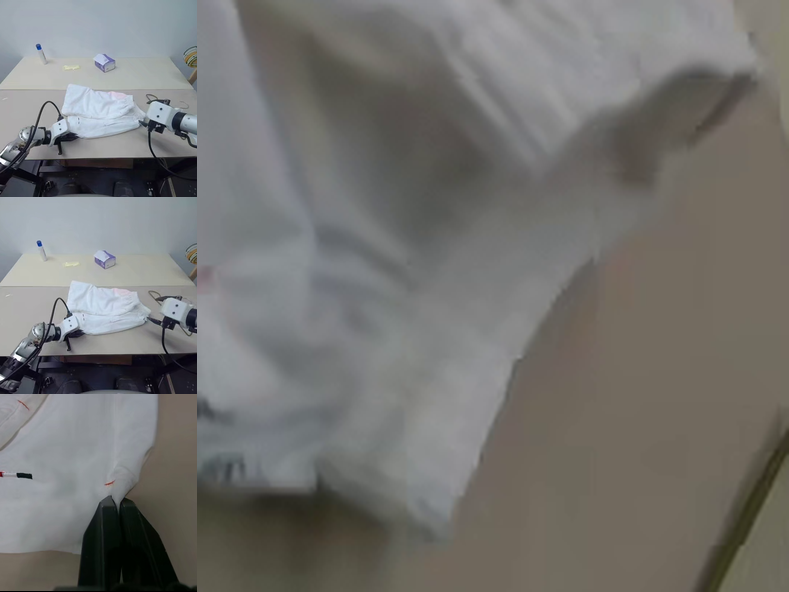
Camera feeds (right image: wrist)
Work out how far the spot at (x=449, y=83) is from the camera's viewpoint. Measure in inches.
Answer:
6.9 inches
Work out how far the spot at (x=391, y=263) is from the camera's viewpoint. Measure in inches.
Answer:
7.9 inches
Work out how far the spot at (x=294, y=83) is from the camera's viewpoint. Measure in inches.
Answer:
7.2 inches
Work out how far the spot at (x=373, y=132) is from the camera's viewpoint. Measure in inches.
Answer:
7.6 inches
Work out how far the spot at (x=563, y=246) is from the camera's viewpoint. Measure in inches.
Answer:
8.8 inches
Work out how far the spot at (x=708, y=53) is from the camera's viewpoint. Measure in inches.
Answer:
8.1 inches
